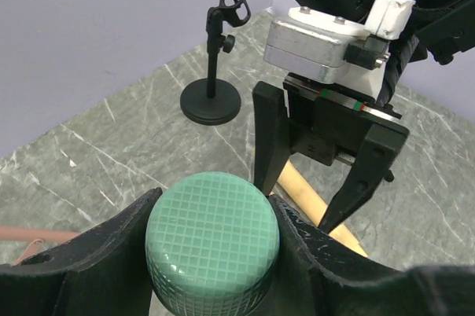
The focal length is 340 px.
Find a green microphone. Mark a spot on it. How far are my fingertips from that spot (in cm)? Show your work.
Where the fingertips would meet: pixel (216, 200), depth ≈ 14.9 cm
Green microphone: pixel (212, 244), depth ≈ 8.9 cm
Forward = object depth − fingertip depth = 8.9 − 14.9 = -6.0 cm
Right of the fingertips ≈ 0.1 cm
Down from the fingertips ≈ 0.5 cm
Straight-line distance = √(forward² + right² + down²) = √((-6.0)² + 0.1² + 0.5²) = 6.0 cm
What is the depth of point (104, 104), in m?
0.636
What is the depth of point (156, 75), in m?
0.691
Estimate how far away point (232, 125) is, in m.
0.624
